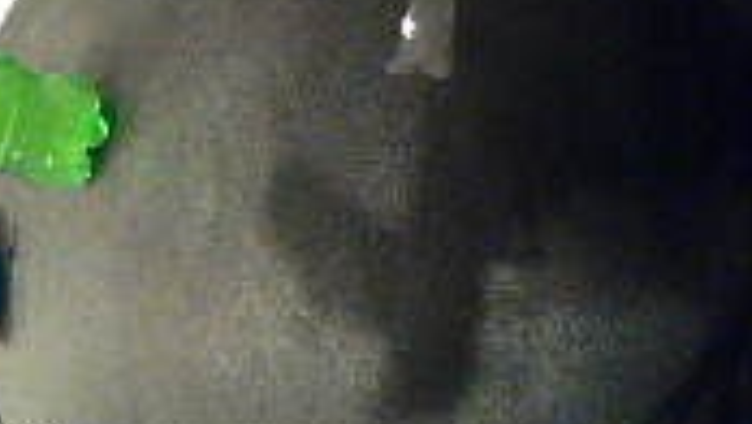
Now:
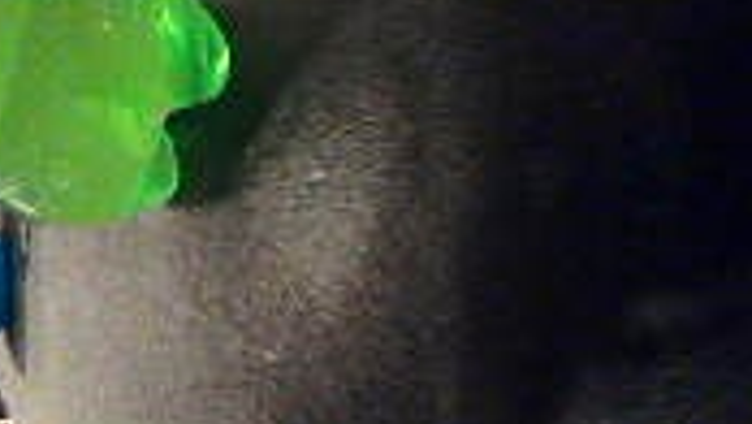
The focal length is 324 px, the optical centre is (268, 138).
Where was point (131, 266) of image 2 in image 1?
[72, 219]
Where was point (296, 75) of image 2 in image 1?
[119, 132]
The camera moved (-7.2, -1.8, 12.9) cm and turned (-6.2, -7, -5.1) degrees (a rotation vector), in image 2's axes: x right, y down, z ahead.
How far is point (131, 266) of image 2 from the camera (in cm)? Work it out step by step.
In image 1: (72, 219)
Lens distortion: too large to triangulate
Depth ≈ 9.5 cm
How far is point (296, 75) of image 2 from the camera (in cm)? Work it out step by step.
In image 1: (119, 132)
Lens distortion: too large to triangulate
Depth ≈ 6.8 cm
